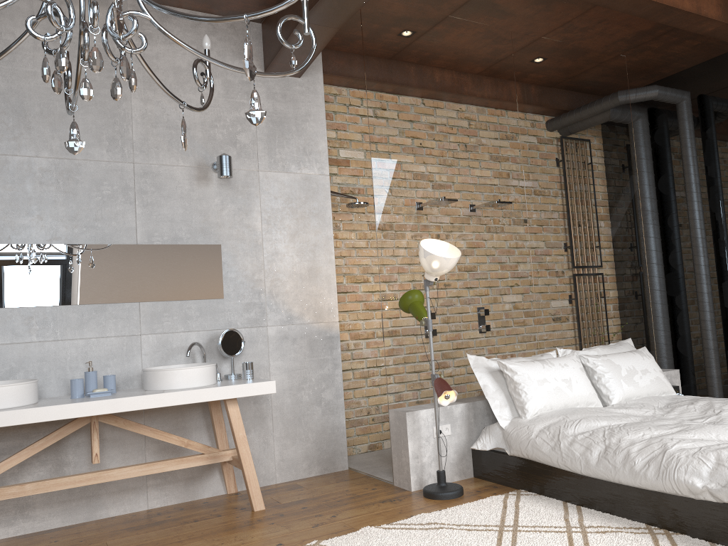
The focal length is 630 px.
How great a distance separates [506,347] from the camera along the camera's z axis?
4758 mm

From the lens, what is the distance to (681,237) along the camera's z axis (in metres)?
6.34

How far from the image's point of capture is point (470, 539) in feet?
9.90

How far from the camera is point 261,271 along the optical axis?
178 inches

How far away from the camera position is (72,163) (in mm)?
3969

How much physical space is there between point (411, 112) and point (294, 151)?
918 millimetres

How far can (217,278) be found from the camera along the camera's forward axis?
4349 mm

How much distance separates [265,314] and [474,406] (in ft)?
5.23

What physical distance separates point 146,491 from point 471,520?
81.0 inches

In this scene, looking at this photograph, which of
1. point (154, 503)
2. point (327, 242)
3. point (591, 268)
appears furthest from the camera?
point (591, 268)

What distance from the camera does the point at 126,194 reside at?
4.11m

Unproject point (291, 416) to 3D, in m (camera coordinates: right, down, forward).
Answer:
(-0.52, 1.03, 4.52)

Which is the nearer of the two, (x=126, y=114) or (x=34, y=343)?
(x=34, y=343)

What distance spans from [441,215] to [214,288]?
169 centimetres

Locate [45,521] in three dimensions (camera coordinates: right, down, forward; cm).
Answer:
(-187, 146, 370)

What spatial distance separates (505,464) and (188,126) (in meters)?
3.08

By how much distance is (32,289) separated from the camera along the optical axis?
3.78m

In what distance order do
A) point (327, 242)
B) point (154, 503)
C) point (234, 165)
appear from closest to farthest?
point (154, 503) < point (234, 165) < point (327, 242)

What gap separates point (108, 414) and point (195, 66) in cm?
218

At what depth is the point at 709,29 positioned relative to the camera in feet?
15.9

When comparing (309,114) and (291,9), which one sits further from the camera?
(309,114)

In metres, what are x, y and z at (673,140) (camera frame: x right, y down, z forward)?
(3.14, -1.34, 6.38)

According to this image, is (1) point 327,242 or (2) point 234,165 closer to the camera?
(2) point 234,165
